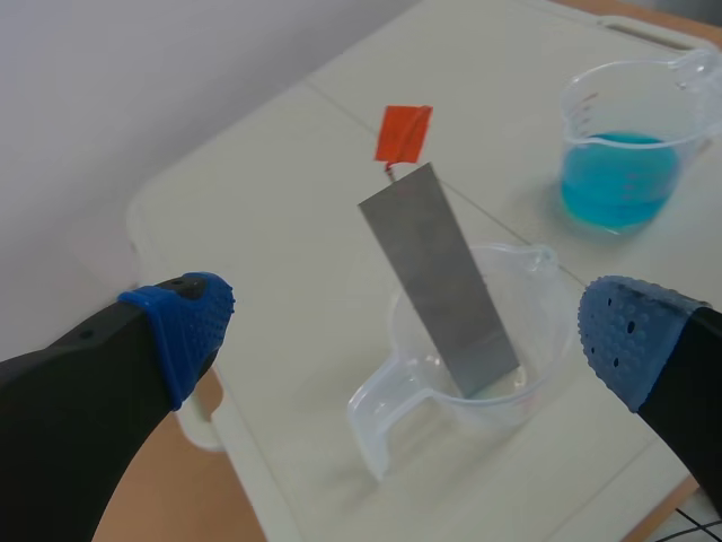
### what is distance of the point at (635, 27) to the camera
From the look of it, the point at (635, 27) is 45cm from the camera.

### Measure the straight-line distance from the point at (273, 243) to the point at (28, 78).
Straight-line distance, the point at (273, 243) to the point at (28, 78): 38cm.

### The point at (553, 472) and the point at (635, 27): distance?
The straight-line distance between the point at (553, 472) and the point at (635, 27) is 45cm.

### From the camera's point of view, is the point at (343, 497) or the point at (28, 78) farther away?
In this photo, of the point at (28, 78) and the point at (343, 497), the more distant one is the point at (28, 78).

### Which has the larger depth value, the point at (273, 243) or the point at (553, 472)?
Given the point at (273, 243) and the point at (553, 472), the farther one from the lens is the point at (273, 243).

